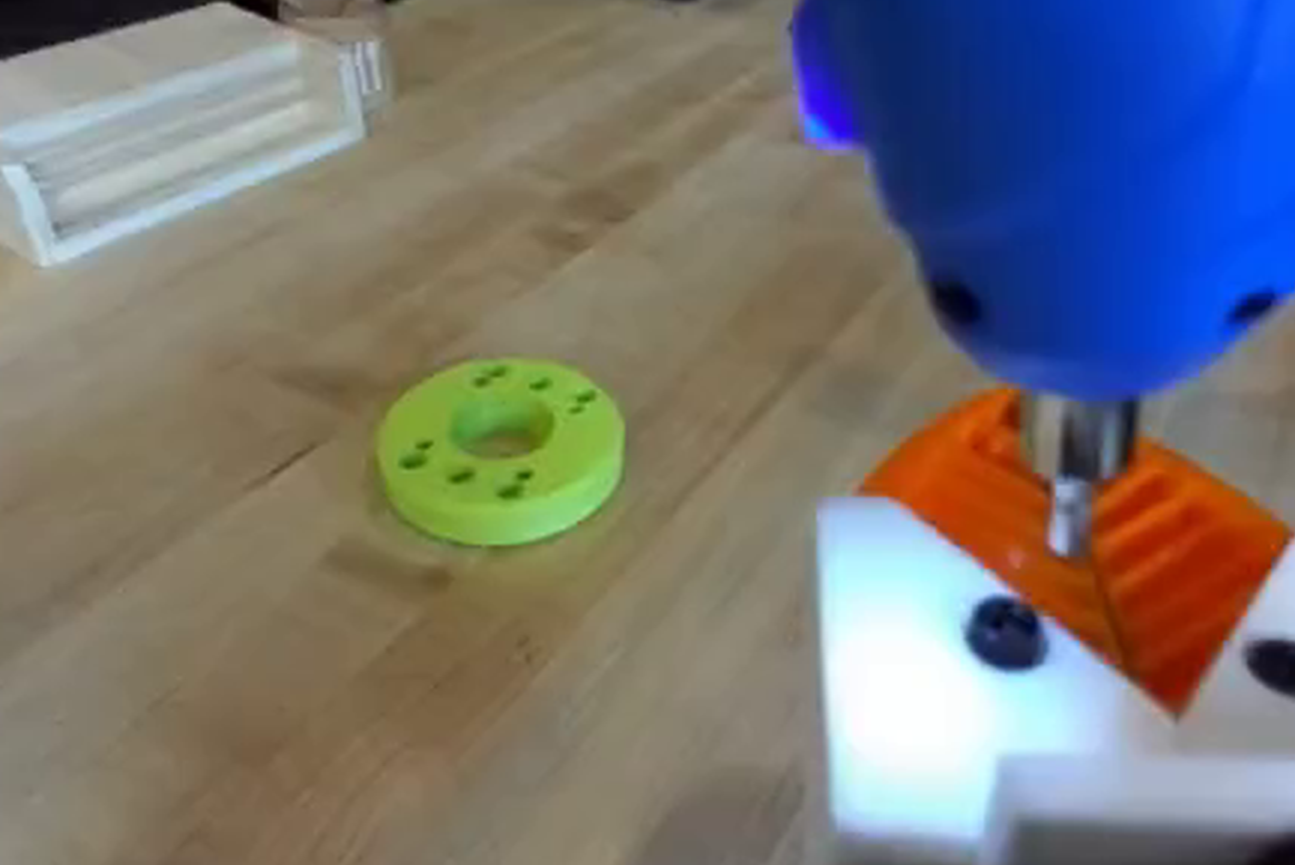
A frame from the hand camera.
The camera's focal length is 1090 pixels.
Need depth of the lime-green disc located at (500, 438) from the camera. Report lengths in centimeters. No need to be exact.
43 cm
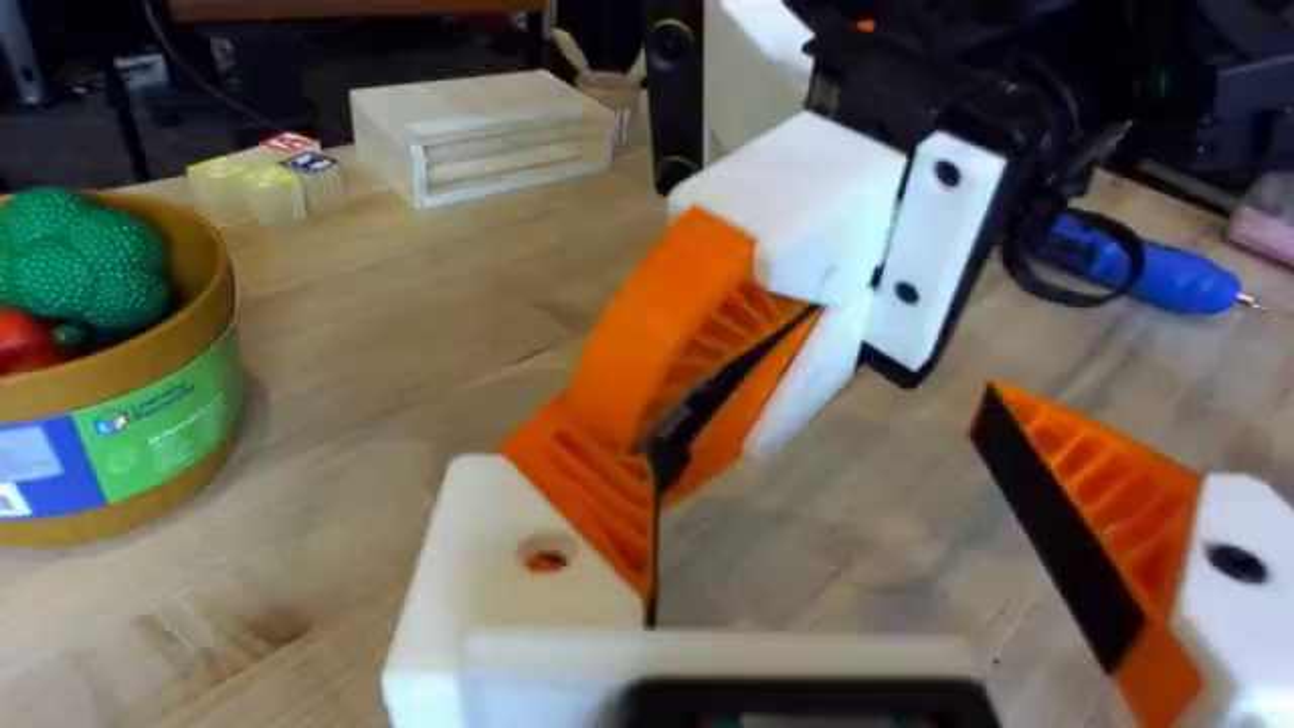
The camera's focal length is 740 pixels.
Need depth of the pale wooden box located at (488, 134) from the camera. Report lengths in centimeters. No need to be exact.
59 cm
